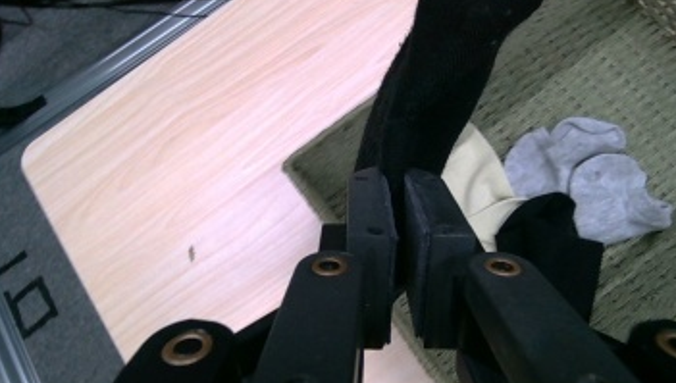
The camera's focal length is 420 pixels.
- Roughly how far is the spot at [465, 324] from the spot at [657, 306] in the actual scene (inches)? Number only.
= 13.6
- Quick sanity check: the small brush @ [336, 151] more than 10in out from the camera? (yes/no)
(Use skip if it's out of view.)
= skip
- What is the distance between the camera and the spot at [158, 81] (inches)? Number only.
= 19.0
